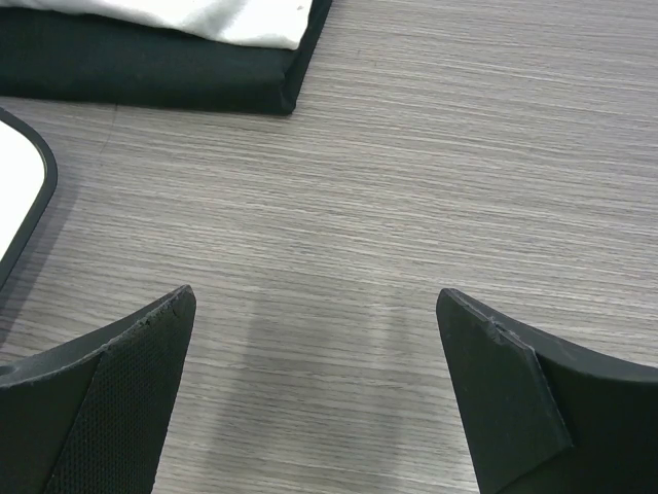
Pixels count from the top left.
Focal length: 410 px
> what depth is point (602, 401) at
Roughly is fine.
The camera is separated from point (602, 401) by 65 mm.
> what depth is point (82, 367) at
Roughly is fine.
The camera is separated from point (82, 367) by 81 mm.
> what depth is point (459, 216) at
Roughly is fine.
The camera is separated from point (459, 216) by 228 mm.
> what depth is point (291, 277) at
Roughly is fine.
The camera is separated from point (291, 277) by 210 mm.
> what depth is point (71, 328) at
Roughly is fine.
The camera is separated from point (71, 328) by 197 mm.
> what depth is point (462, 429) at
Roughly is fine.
The camera is separated from point (462, 429) by 180 mm.
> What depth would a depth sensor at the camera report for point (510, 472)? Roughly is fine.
From the viewpoint of this photo, point (510, 472) is 96 mm away.
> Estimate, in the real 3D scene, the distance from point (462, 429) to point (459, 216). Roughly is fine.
Taking depth into account, point (462, 429) and point (459, 216) are 111 mm apart.
